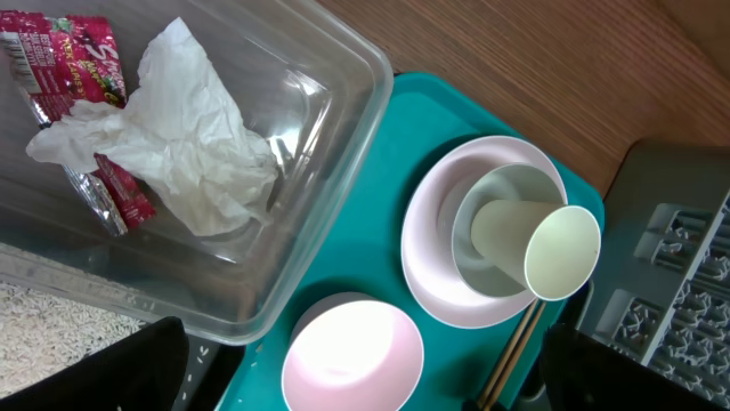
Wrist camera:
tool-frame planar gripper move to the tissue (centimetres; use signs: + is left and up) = (12.3, 0.7)
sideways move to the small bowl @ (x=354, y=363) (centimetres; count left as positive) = 1.1
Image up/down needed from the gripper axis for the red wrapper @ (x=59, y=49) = up
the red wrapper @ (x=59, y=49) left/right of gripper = left
